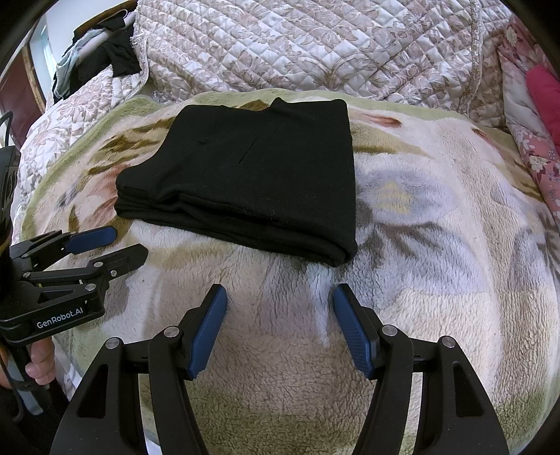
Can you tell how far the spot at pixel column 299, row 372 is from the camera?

The depth is 3.5 inches.

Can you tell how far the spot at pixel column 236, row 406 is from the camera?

The depth is 3.2 inches.

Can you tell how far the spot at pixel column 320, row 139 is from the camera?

The depth is 6.6 inches.

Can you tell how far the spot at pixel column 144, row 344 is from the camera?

The depth is 2.6 inches.

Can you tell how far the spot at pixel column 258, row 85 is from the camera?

The depth is 14.3 inches.

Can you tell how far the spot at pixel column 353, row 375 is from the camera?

The depth is 3.3 inches.

